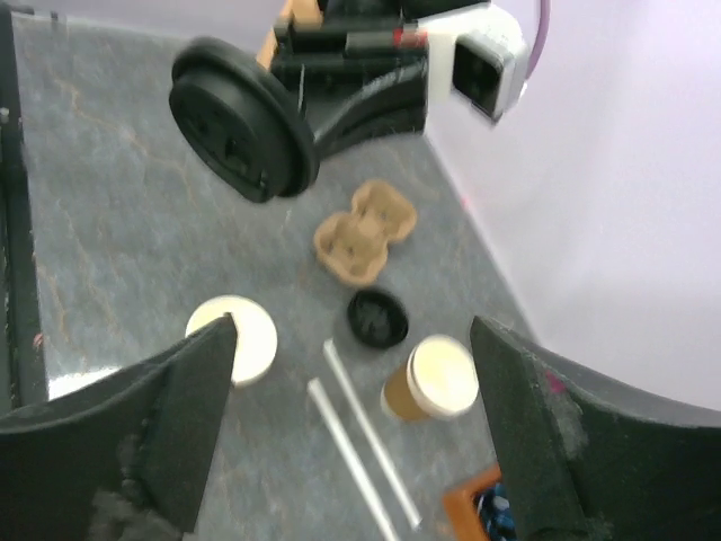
### how far sideways is the black lid near (242,118) from the tool tip
(Unit: centimeters)
left 4.7

### how far till the fingertips are even with the black lid near (242,118)
(Unit: centimeters) Number only.
9.1

